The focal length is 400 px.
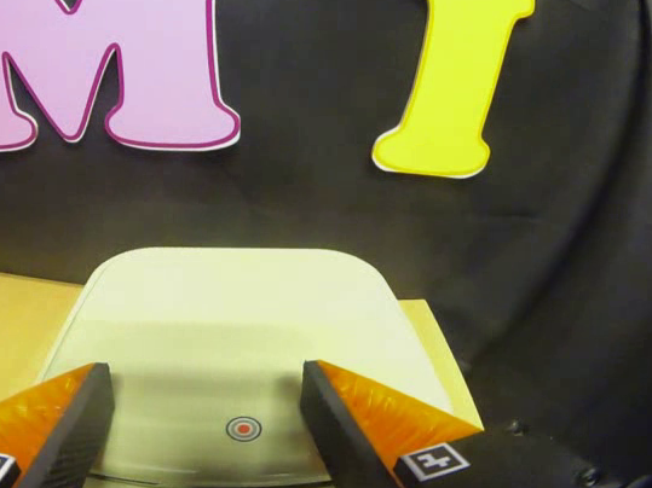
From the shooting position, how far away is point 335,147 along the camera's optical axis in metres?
0.416

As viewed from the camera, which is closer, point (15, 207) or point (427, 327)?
point (15, 207)

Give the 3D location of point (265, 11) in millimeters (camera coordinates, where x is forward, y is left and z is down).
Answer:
(299, 40, -244)

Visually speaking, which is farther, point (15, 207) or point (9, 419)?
point (15, 207)

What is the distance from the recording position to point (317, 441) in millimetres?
128

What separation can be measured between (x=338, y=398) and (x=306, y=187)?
0.348m

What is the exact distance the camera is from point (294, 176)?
435mm

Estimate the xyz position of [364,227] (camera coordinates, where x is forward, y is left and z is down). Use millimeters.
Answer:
(507, -51, -23)

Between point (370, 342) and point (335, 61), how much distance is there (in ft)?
0.970

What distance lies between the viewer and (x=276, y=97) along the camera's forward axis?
36.4 cm

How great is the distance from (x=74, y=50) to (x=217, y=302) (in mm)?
320

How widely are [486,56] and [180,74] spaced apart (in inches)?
13.13

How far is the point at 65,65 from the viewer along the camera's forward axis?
11.35 inches

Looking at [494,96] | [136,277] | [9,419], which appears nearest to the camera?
[9,419]

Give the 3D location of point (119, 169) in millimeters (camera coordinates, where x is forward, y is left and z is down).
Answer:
(391, 234, -96)

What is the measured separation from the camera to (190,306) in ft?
0.709

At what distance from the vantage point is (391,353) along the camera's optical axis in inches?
8.16

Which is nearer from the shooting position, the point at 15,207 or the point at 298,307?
the point at 298,307

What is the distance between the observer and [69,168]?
0.376 metres

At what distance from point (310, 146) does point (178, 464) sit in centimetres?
36.3

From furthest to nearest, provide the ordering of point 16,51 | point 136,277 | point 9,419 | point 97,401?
point 16,51
point 136,277
point 97,401
point 9,419

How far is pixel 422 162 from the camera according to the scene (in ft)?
1.449

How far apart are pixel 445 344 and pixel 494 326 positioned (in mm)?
191
